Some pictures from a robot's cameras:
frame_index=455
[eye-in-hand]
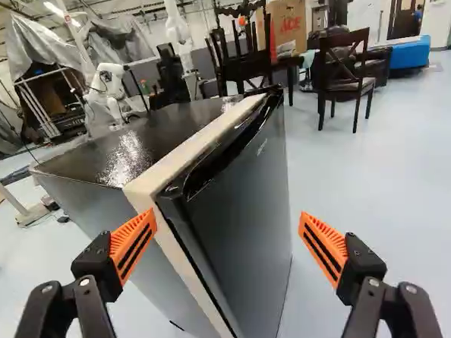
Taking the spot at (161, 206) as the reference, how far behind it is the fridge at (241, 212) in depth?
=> 0.4 feet
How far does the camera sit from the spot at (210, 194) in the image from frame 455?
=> 0.7 feet
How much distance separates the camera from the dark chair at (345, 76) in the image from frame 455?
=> 5.9 feet
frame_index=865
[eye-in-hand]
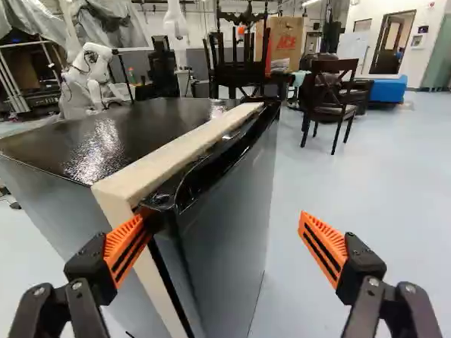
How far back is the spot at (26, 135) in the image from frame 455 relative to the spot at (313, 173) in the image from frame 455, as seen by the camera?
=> 9.8 feet
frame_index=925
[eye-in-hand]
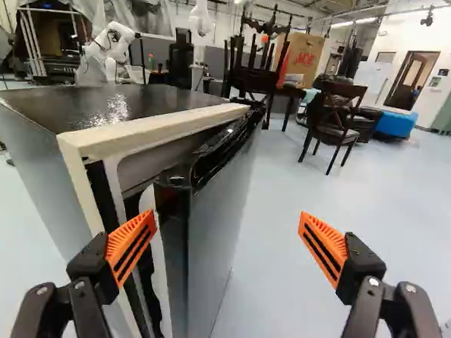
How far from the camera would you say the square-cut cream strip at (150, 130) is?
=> 0.8 feet
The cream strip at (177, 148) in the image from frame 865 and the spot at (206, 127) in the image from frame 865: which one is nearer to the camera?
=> the cream strip at (177, 148) in the image from frame 865
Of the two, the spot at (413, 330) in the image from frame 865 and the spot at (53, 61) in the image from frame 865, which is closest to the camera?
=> the spot at (413, 330) in the image from frame 865
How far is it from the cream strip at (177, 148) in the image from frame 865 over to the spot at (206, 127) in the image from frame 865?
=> 0.3 feet
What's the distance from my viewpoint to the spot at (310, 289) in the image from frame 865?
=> 2.7 feet
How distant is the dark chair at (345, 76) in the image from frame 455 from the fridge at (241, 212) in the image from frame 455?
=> 7.0 feet
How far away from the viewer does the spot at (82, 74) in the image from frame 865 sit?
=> 6.5 feet
